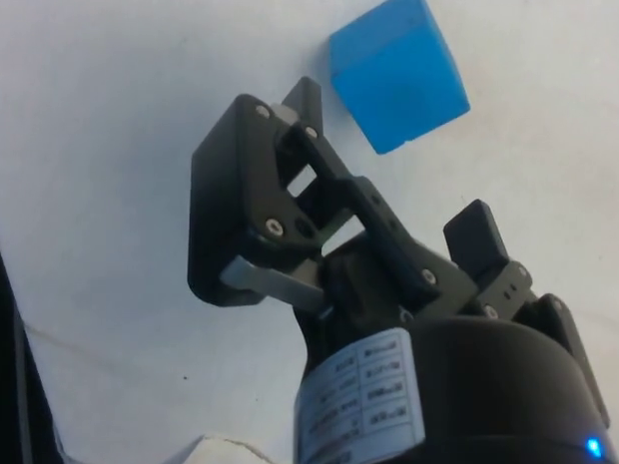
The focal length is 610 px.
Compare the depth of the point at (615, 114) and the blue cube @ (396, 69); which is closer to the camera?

The blue cube @ (396, 69).

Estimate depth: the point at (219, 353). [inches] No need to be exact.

19 in.

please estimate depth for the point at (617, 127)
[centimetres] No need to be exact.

35 cm.

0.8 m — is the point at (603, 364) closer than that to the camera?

Yes.

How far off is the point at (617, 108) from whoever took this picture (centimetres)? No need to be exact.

34 cm.

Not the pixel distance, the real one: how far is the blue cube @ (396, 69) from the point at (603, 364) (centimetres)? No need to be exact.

33 cm.

